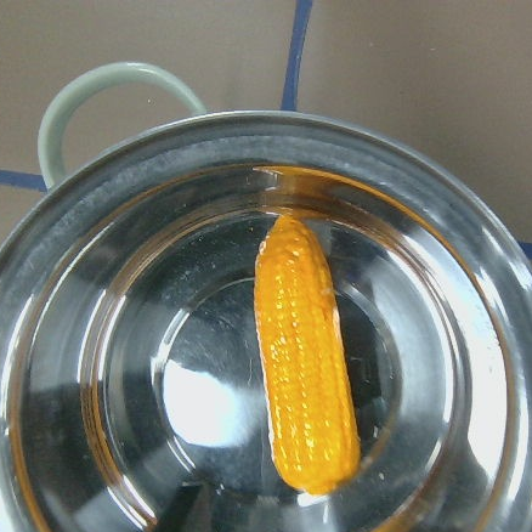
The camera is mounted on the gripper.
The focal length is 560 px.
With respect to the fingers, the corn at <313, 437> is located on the left.
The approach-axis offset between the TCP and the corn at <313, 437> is 11.6 centimetres.
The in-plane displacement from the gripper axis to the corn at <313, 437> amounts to 2.3 centimetres left and 2.4 centimetres down.
